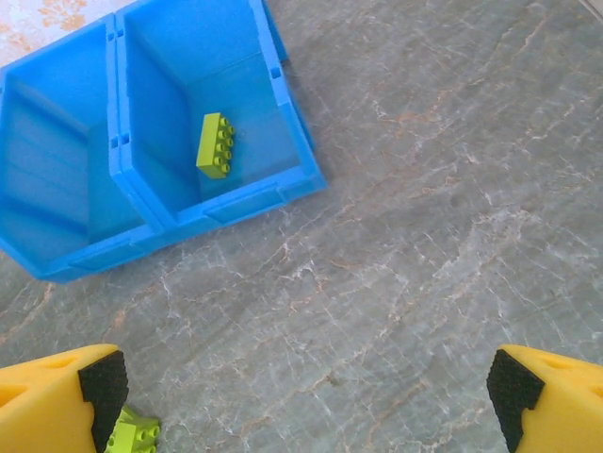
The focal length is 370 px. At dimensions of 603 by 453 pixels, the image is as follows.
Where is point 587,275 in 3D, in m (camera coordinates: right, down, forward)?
(0.219, 0.040, 0.284)

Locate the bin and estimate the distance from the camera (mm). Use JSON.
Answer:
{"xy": [123, 142], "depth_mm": 316}

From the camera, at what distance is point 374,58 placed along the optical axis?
0.410 metres

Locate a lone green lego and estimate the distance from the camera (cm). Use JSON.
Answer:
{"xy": [133, 437], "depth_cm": 30.8}

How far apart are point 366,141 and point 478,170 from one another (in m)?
0.110

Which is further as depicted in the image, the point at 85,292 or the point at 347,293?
the point at 85,292

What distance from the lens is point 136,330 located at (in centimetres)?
37.7

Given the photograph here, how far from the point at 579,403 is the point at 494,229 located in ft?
0.906

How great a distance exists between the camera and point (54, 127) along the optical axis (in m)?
0.444

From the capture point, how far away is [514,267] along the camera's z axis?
0.300 meters

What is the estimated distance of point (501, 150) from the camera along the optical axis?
33.5 cm

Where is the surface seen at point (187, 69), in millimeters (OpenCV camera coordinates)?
(-146, -192, 457)

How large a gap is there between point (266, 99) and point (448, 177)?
0.732 ft

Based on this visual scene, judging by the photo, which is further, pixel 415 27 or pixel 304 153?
pixel 415 27

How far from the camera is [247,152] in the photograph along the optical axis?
41.0 cm

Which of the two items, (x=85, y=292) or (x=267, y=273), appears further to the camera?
(x=85, y=292)

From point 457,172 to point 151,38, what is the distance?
36.1cm

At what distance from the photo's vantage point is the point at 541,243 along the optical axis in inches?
11.83

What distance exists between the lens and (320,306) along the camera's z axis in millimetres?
333
